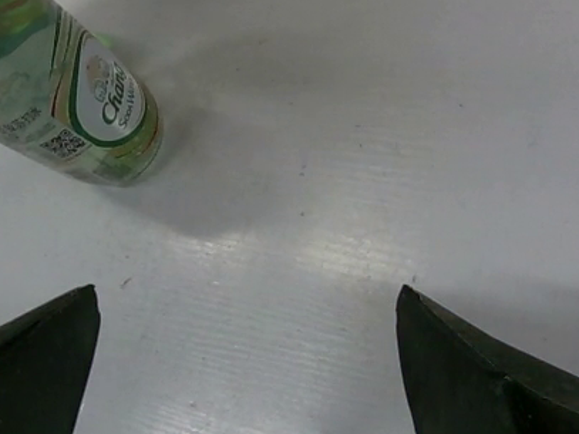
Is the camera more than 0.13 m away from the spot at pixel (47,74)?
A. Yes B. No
A. Yes
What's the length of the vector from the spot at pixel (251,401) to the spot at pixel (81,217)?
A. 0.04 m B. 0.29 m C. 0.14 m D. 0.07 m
C. 0.14 m
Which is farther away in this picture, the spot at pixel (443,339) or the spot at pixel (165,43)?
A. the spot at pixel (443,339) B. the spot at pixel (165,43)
B. the spot at pixel (165,43)
